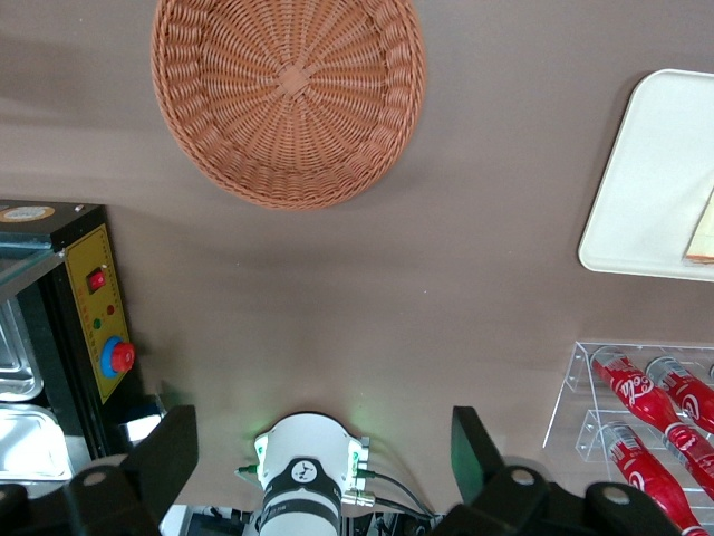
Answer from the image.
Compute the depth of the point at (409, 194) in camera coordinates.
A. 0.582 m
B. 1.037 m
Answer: A
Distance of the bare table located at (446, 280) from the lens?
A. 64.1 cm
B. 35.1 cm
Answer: A
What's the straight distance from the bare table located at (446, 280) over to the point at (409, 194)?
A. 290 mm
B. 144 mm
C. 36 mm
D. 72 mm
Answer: B
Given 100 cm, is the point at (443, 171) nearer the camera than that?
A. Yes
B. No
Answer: A
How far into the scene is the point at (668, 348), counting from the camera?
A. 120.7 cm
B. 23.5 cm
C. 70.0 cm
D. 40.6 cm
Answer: C
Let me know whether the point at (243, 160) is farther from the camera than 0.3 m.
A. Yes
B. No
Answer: A
